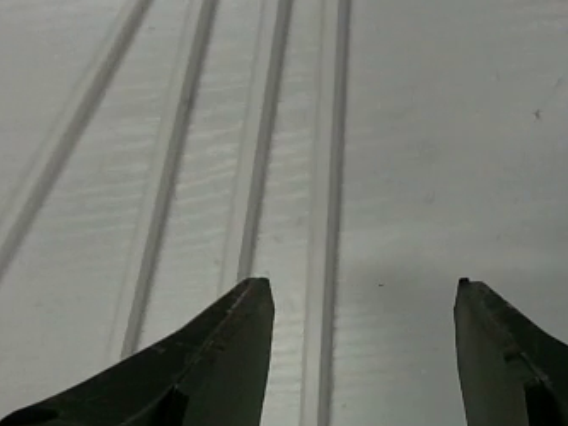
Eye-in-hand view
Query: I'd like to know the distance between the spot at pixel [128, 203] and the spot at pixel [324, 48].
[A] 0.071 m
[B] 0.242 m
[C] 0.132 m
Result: A
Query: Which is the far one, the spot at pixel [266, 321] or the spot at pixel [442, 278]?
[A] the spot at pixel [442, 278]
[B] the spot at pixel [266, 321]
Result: A
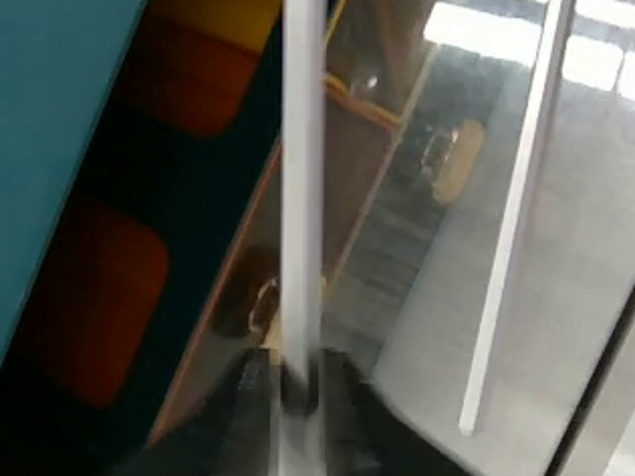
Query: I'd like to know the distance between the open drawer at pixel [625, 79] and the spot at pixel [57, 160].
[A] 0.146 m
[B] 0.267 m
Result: B
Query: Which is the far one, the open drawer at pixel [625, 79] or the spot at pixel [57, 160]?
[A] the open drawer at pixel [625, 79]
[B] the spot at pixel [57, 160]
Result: A
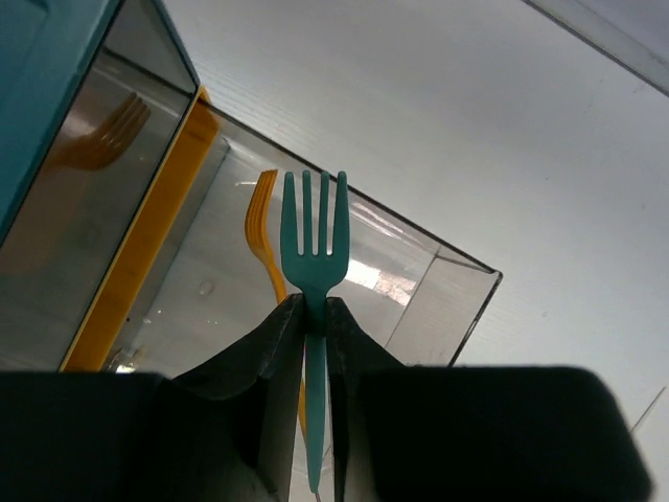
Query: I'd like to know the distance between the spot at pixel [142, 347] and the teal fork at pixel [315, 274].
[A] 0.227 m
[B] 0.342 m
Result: A
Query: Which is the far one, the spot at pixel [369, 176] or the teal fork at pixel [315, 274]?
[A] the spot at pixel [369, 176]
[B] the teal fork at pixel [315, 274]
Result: A
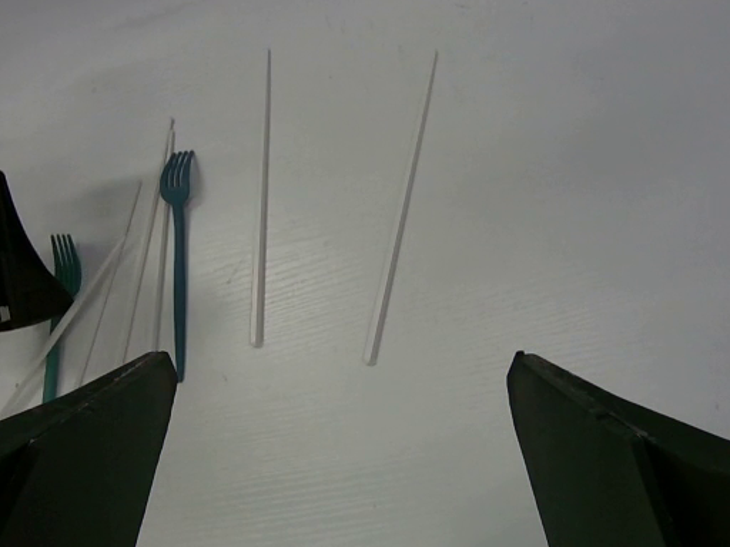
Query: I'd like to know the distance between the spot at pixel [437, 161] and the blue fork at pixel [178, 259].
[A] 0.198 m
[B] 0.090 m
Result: A
